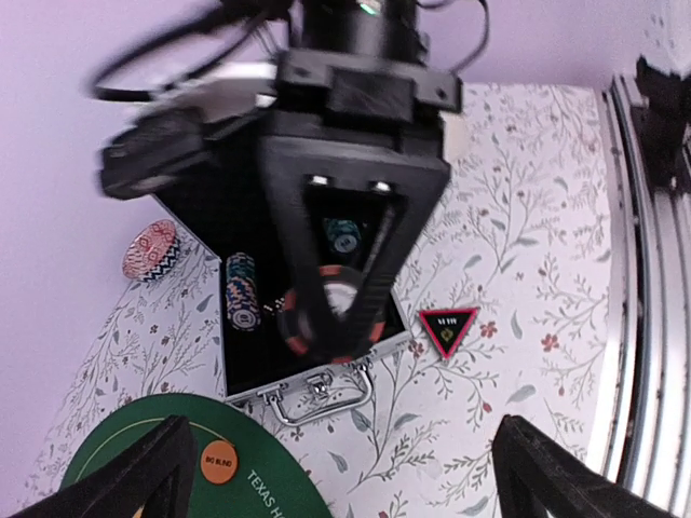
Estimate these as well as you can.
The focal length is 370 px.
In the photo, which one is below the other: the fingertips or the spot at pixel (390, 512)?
the spot at pixel (390, 512)

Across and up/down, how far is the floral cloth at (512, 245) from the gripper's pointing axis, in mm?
188 to the right, then 68 down

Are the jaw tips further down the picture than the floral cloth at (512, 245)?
yes

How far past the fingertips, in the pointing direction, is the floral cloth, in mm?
287

